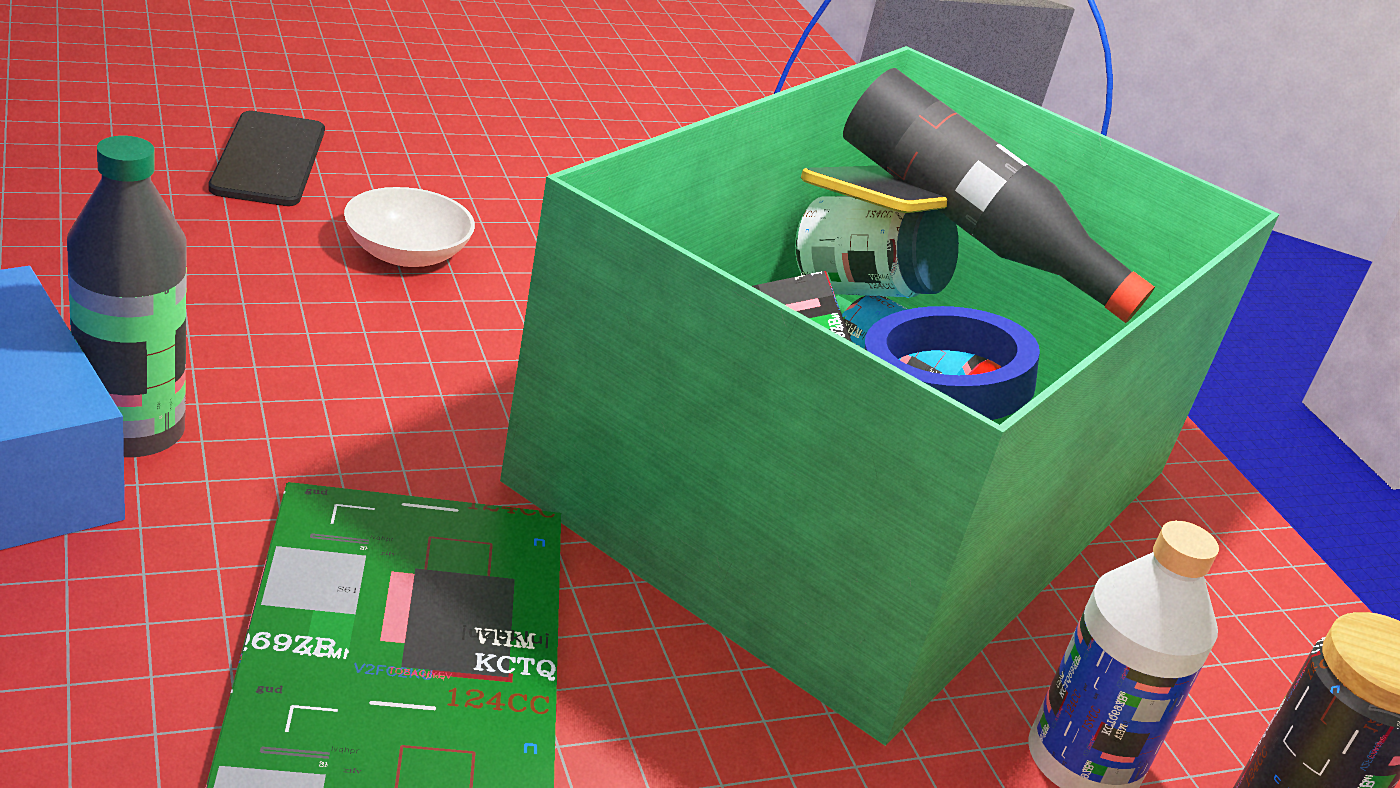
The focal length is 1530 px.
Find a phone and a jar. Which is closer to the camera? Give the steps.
Phone: at (267, 159), depth ≈ 125.6 cm
Jar: at (876, 248), depth ≈ 106.3 cm
Depths: 106.3 < 125.6
Closer to the camera: jar
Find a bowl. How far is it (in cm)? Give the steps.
Location: (408, 225)
Edge pixels: (348, 227), (474, 227)
Span in pixels = 474 − 348 = 126 px
Actual span ≈ 9.6 cm
Distance = focal length × actual span ÷ span in pixels = 1530 × 9.6 ÷ 126 = 116.6 cm
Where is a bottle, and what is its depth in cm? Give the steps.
Location: (1129, 665)
Edge pixels: (1075, 632), (1192, 685)
Span in pixels = √((1192 − 1075)² + (685 − 632)²) = 128 px
Actual span ≈ 6.5 cm
Distance = focal length × actual span ÷ span in pixels = 1530 × 6.5 ÷ 128 = 77.7 cm
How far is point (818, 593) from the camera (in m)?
0.847
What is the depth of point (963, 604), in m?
0.843
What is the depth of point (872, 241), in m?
1.064
